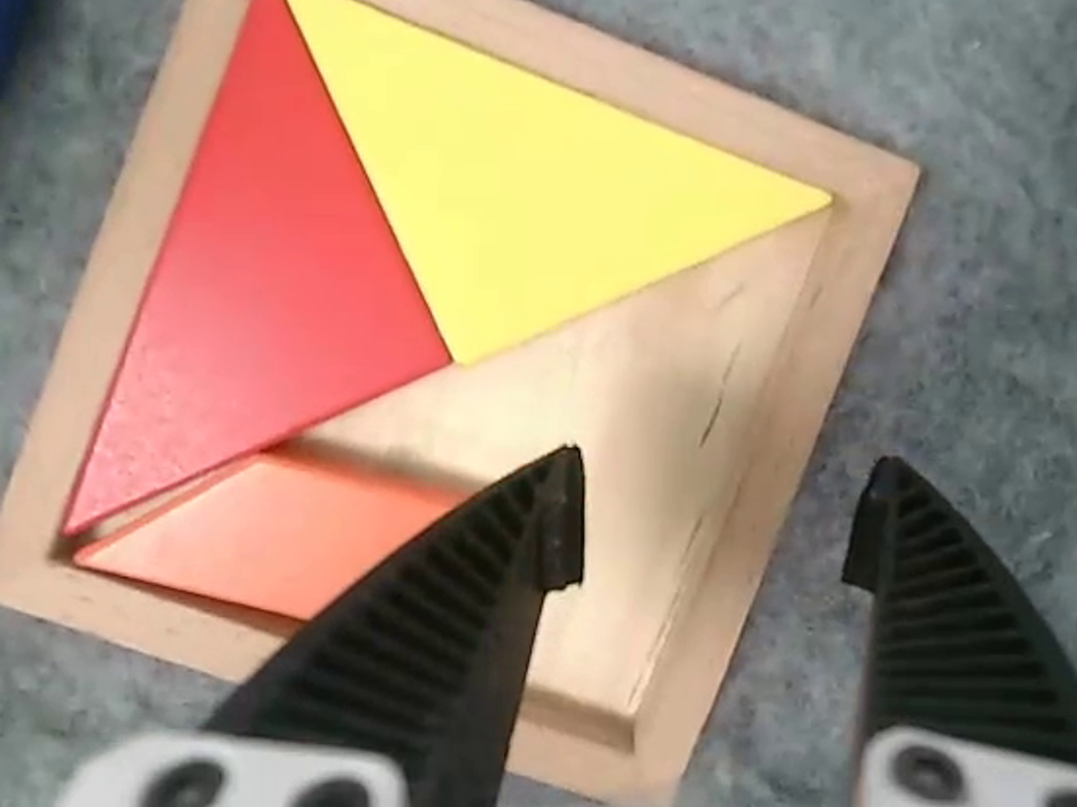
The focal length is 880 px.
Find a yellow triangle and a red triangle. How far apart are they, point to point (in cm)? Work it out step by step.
Yellow triangle: pixel (511, 202), depth ~ 15.1 cm
Red triangle: pixel (257, 301), depth ~ 14.8 cm
Offset in the image plane ~ 4.5 cm
Depth offset = 15.1 - 14.8 = 0.3 cm
Distance = sqrt(offset in the image plane**2 + depth offset**2) = sqrt(4.5**2 + 0.3**2) = 4.5 cm
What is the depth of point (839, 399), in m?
0.163
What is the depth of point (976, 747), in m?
0.077
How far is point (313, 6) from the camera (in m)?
0.146
